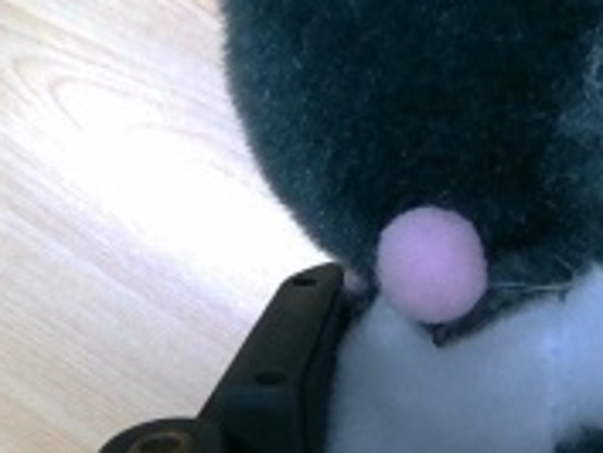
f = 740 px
For the soft toy near (539, 226) and point (103, 49), which is farther from the camera? Answer: point (103, 49)
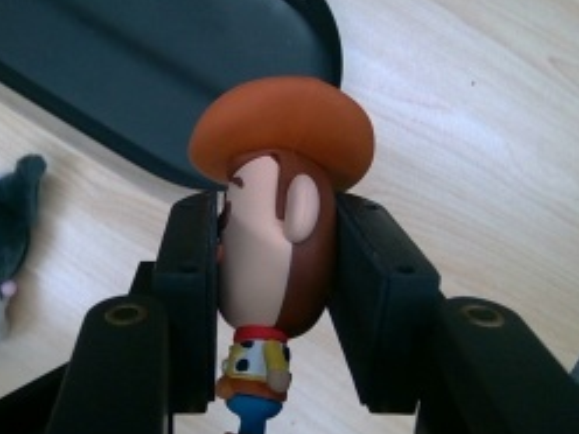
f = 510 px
For point (234, 80) and the cowboy doll near (271, 227), which is farther from the camera? Answer: point (234, 80)
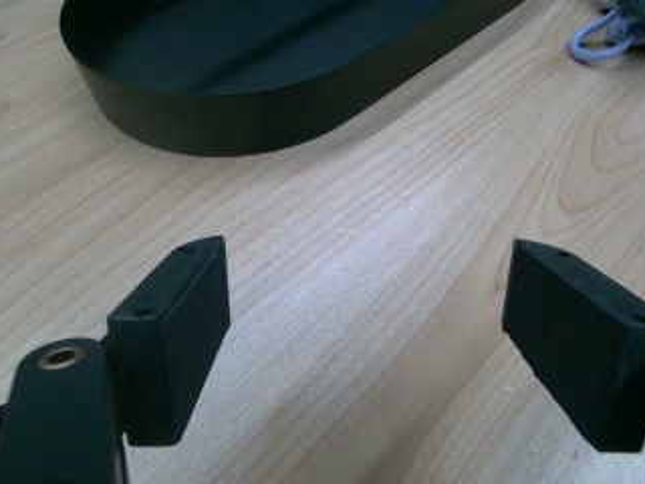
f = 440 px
For the tray near (230, 111) and point (587, 289), which is farther from the camera? Answer: the tray near (230, 111)
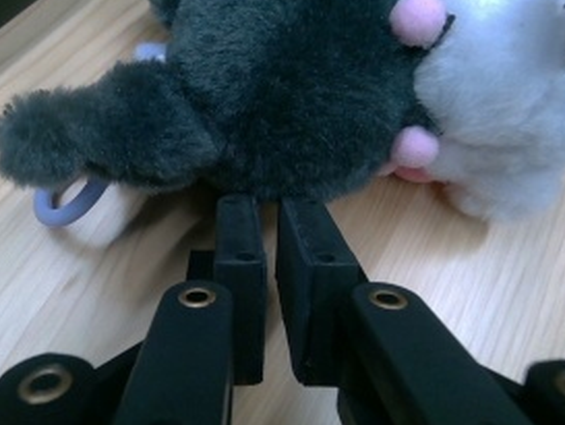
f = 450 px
For the plush toy near (303, 88) and point (5, 50), which is farther from the camera? Answer: point (5, 50)
